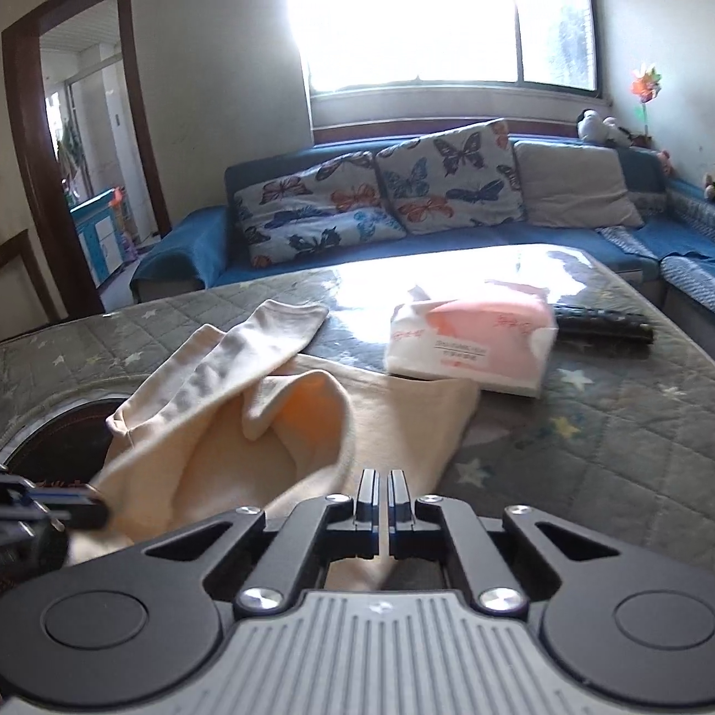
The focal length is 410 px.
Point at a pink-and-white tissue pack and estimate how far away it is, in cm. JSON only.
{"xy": [469, 347], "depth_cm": 28.9}
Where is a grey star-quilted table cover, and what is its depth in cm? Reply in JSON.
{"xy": [628, 440], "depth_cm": 24.7}
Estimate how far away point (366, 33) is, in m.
1.908
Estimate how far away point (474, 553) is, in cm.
6.9
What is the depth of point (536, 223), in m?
1.643
